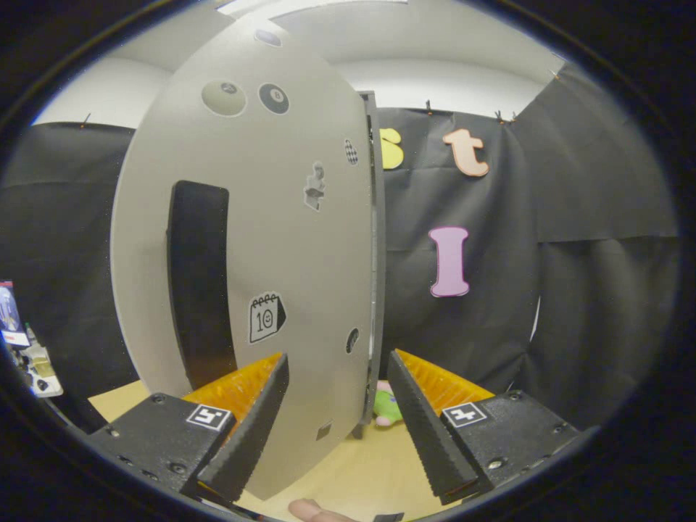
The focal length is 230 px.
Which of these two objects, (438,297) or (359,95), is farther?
(438,297)

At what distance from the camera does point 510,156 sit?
77.3cm

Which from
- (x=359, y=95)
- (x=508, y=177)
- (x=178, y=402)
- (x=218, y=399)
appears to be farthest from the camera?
(x=508, y=177)

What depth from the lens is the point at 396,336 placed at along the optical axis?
0.921 metres

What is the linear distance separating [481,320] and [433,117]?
3.551 ft

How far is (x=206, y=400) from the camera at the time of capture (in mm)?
76

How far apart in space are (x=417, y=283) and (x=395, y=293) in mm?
98

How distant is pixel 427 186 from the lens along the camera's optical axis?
891 mm

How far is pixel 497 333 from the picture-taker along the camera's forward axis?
0.798 meters

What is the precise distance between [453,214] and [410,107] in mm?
676

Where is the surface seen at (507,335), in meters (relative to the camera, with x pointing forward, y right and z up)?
(0.781, 0.697, -0.360)

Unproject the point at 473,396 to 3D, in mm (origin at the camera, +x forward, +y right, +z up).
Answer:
(82, 64, -75)

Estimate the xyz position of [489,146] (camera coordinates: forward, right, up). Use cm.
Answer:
(79.8, 67.2, 60.8)

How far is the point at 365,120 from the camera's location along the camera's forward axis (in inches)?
15.26

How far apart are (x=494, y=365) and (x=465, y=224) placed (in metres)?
0.732

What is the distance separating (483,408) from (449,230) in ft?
2.960

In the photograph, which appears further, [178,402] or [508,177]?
[508,177]

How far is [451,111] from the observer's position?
832 millimetres

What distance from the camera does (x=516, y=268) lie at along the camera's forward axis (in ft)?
2.570

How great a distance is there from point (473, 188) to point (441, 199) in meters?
0.159

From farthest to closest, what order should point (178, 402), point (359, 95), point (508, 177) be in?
point (508, 177)
point (359, 95)
point (178, 402)

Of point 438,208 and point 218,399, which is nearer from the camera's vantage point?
point 218,399

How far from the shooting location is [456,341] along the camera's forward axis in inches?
33.73
